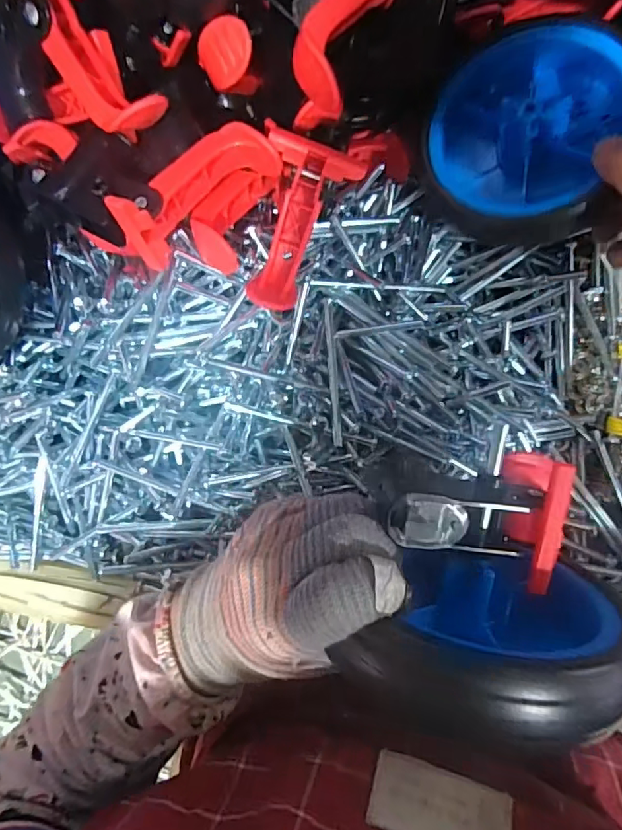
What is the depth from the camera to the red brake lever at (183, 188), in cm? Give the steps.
Edge pixels: (232, 122), (155, 271)
True size parallel to the image plane ≈ 9.7 cm
Apparent size = √((232 − 155)² + (271 − 122)²) = 168 px
Focal length ≈ 530 px
Distance from the camera = focal length × true size ÷ apparent size = 530 × 9.7 ÷ 168 = 30.6 cm
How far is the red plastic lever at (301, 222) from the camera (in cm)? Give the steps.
Edge pixels: (318, 142), (252, 302)
True size parallel to the image plane ≈ 10.0 cm
Apparent size = √((318 − 252)² + (302 − 142)²) = 173 px
Distance from the camera = focal length × true size ÷ apparent size = 530 × 10.0 ÷ 173 = 30.6 cm
